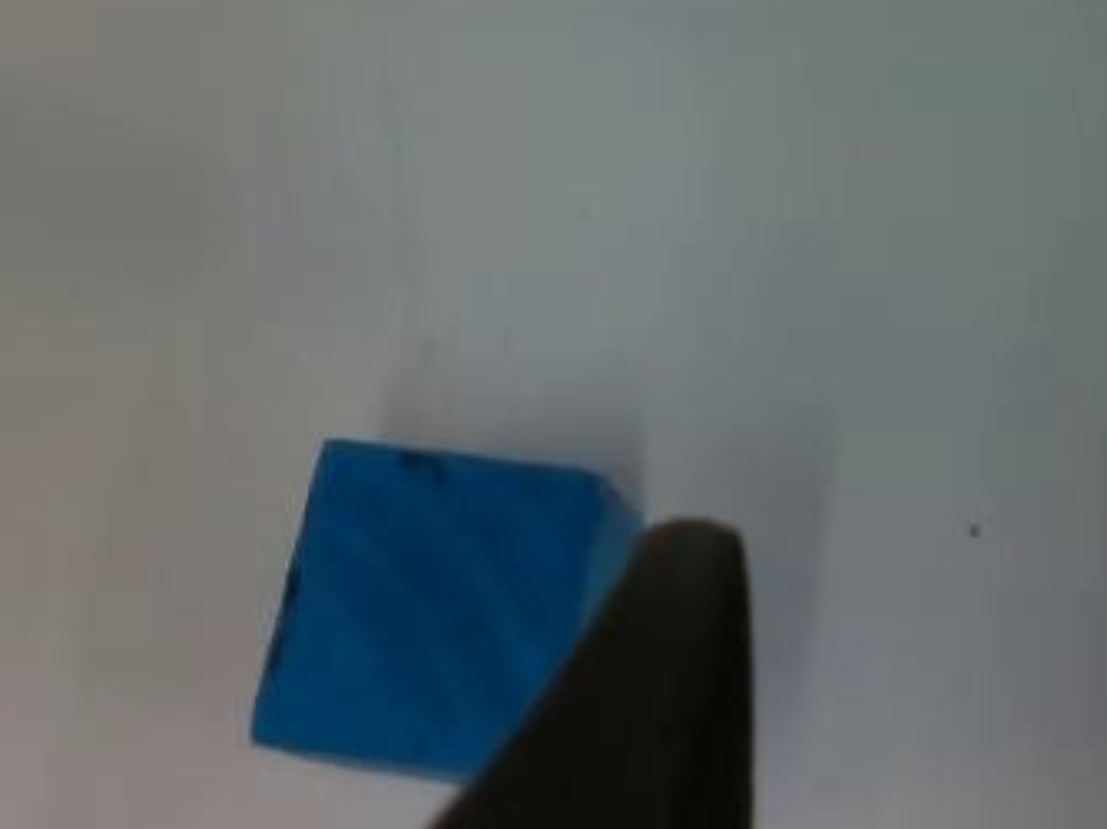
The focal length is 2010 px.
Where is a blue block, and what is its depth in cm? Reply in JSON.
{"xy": [452, 575], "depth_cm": 33.3}
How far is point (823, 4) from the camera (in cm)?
42.3
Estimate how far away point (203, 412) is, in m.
0.396
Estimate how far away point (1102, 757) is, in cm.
36.2
